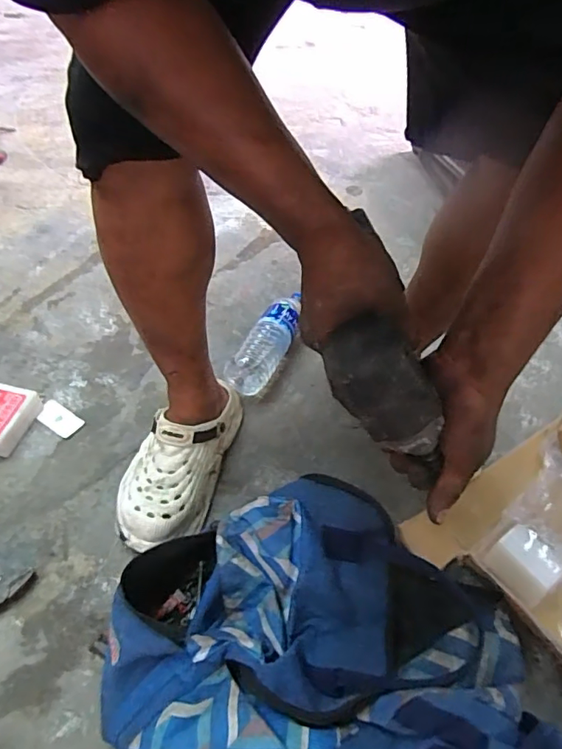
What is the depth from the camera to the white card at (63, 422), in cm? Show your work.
Edge pixels: (43, 404), (79, 430)
Physical size across the view ≈ 7.4 cm
Size in the image = √((79 − 43)² + (430 − 404)²) = 44 px
Focal length ≈ 510 px
Distance = focal length × physical size / size in the image = 510 × 7.4 / 44 = 85.8 cm
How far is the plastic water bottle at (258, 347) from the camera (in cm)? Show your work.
Edge pixels: (300, 298), (236, 390)
Physical size across the view ≈ 20.9 cm
Size in the image = √((300 − 236)² + (390 − 298)²) = 112 px
Distance = focal length × physical size / size in the image = 510 × 20.9 / 112 = 95.2 cm
